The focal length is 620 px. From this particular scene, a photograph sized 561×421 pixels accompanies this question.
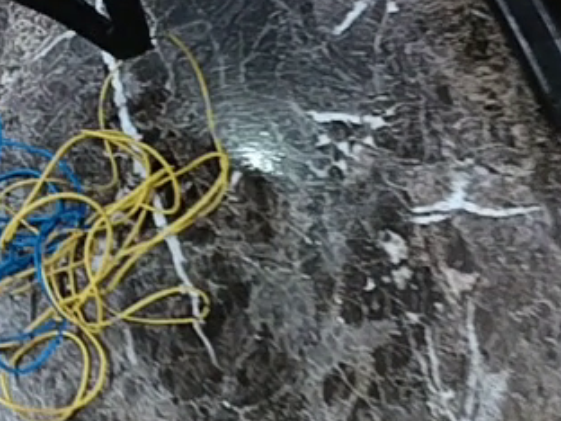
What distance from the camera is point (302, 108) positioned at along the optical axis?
1.024 feet

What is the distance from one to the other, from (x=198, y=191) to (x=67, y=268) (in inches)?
2.83

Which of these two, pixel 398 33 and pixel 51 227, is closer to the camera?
pixel 51 227

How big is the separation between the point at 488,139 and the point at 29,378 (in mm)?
256

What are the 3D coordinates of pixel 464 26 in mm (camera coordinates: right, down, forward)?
(110, -106, 342)

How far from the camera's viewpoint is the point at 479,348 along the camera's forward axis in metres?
0.276

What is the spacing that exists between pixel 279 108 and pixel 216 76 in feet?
0.123

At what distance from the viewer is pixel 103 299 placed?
0.269 meters

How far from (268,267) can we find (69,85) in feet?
0.464

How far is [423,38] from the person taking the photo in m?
0.335

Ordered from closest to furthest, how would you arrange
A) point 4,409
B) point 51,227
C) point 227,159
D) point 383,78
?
1. point 4,409
2. point 51,227
3. point 227,159
4. point 383,78

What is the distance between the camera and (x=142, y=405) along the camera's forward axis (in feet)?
0.836

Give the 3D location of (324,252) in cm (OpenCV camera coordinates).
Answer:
(2.0, 2.0, 28.6)

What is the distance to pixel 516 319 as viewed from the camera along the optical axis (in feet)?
0.924

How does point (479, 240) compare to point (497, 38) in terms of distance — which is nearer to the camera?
point (479, 240)

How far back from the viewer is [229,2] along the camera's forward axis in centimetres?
33.3

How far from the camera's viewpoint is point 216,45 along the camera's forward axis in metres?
0.322

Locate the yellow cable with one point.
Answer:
[117, 218]
